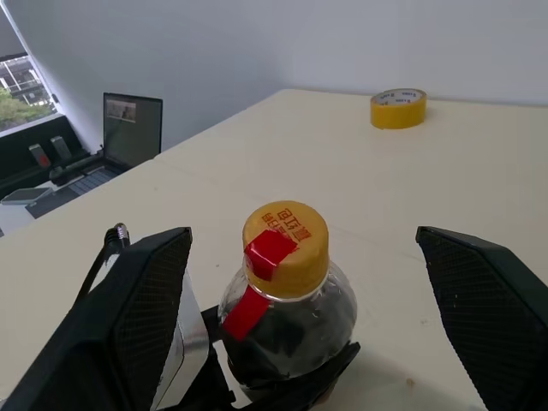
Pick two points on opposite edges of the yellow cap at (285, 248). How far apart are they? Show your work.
Actual span ≈ 3.4 cm
Edges: (284, 201), (287, 297)
Span in pixels = sqrt((287 - 284)^2 + (297 - 201)^2) = 96 px
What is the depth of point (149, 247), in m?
0.078
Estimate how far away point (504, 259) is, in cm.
7.3
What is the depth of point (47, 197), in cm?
86.4
